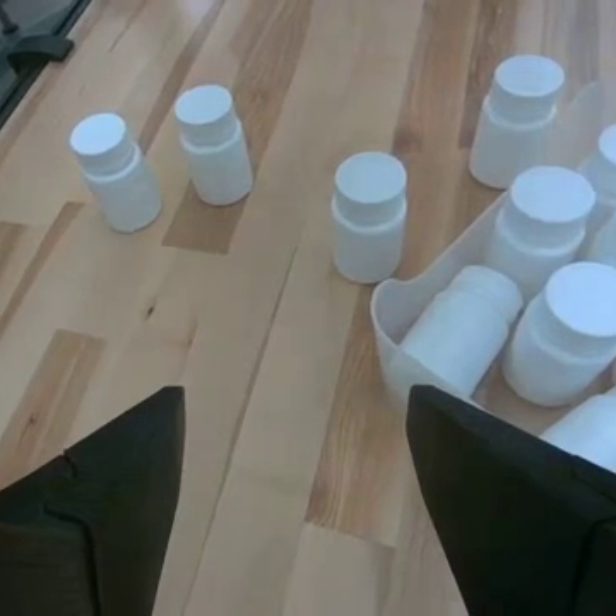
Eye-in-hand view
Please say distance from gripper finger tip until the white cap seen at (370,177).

201 mm.

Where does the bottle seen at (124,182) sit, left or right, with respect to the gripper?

Left.

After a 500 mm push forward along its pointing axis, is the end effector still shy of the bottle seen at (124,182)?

Nope.

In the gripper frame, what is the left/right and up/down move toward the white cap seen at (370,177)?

Right by 52 mm / up by 20 mm.

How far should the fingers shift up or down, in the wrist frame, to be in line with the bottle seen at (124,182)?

Up by 10 mm.

